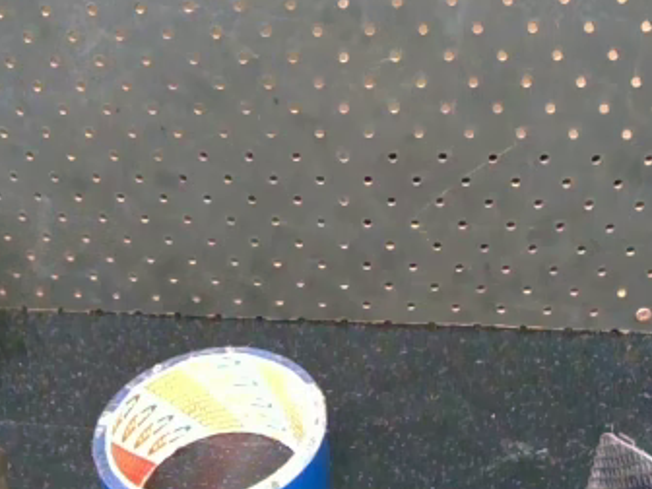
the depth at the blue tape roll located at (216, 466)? 29.0cm.
